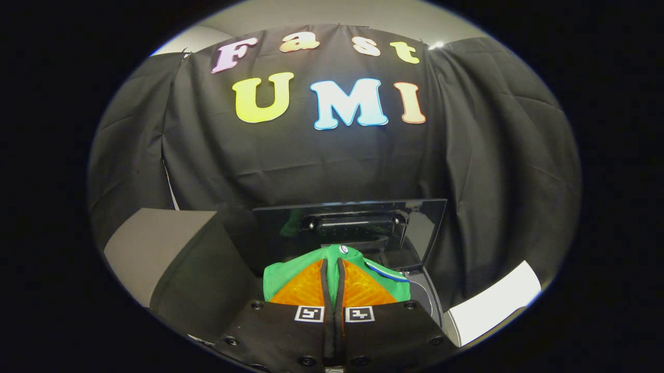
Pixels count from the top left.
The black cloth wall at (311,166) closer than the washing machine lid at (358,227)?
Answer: no
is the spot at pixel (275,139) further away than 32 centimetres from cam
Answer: yes
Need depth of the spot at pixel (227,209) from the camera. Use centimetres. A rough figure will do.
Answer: 83 centimetres
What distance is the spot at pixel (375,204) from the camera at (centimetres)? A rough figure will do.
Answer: 28 centimetres
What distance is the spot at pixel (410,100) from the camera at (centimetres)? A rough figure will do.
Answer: 74 centimetres
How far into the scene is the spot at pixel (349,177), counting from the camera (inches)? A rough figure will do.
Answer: 34 inches
